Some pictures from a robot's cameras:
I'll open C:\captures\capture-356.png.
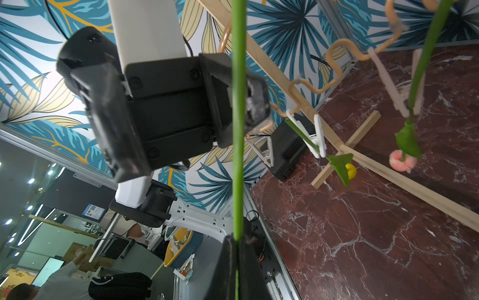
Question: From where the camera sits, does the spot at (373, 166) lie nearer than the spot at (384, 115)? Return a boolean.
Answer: True

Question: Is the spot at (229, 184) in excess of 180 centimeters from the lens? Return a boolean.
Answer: False

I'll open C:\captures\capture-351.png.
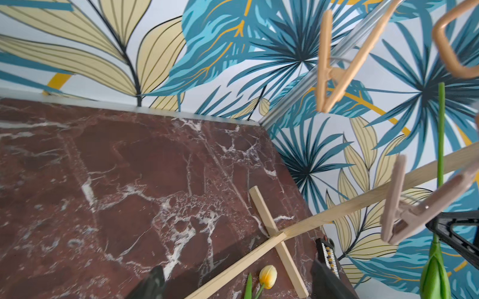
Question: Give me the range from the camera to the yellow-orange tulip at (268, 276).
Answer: Approx. 40.9 centimeters.

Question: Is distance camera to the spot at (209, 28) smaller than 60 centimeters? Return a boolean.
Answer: True

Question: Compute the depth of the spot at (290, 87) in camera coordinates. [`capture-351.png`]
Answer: Approx. 78.9 centimeters.

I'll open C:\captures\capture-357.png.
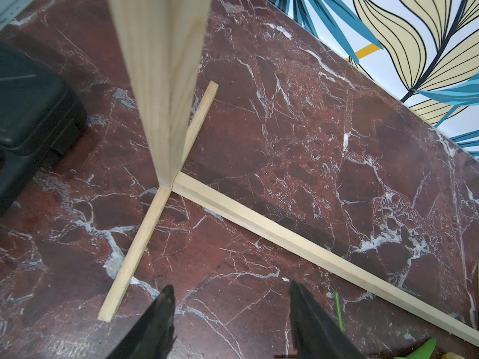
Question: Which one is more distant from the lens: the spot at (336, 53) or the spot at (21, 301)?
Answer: The spot at (336, 53).

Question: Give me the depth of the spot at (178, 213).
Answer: Approx. 24.0 centimeters.

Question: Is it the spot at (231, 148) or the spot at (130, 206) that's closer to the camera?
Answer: The spot at (130, 206).

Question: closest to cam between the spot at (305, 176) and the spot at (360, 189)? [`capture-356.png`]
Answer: The spot at (360, 189).

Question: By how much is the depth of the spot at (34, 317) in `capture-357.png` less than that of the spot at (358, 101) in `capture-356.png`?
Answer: 39.7 centimeters.

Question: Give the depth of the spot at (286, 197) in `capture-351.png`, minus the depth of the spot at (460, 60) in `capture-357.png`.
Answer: 30.5 centimeters.

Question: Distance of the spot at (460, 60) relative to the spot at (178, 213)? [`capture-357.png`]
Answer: Approx. 54.7 centimeters.

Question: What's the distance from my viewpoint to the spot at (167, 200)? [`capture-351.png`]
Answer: Approx. 38.3 centimeters.

